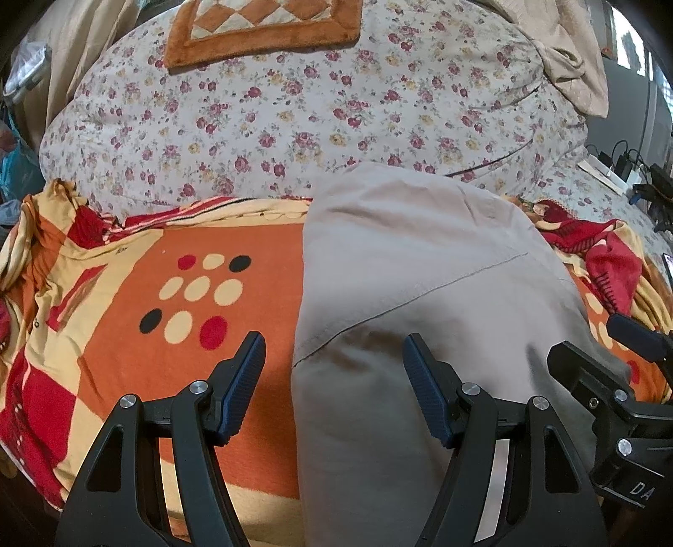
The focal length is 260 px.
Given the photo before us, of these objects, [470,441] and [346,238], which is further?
[346,238]

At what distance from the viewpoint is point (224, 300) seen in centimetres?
23.7

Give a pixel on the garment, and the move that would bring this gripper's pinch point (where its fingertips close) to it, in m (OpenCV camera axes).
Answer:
(412, 294), offset (0.047, -0.024, 0.016)

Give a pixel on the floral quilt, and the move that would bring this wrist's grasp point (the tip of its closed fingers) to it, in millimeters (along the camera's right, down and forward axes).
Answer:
[294, 113], offset (-68, -319, 255)

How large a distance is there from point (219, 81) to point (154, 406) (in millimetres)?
529

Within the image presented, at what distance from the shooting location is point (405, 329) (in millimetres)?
136

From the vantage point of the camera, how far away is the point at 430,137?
0.400m

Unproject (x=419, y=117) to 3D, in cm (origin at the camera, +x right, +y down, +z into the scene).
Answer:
(15.8, -29.3, 39.5)

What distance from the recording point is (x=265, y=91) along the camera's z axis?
14.62 inches

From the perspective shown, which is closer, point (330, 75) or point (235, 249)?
point (235, 249)

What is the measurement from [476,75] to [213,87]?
0.545m

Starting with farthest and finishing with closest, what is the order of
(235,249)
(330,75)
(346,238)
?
1. (330,75)
2. (235,249)
3. (346,238)

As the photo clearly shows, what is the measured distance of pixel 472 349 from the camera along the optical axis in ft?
0.390

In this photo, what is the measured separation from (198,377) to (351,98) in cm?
47.7

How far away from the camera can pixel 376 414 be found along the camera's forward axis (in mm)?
109

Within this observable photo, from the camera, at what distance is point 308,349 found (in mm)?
144

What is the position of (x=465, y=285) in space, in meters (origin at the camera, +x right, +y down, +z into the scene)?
(0.081, 0.005, 0.144)

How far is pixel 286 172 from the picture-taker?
0.403m

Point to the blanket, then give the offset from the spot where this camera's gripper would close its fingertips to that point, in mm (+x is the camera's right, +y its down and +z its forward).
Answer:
(147, 303), offset (-205, -5, 102)

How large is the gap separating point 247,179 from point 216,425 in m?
0.415
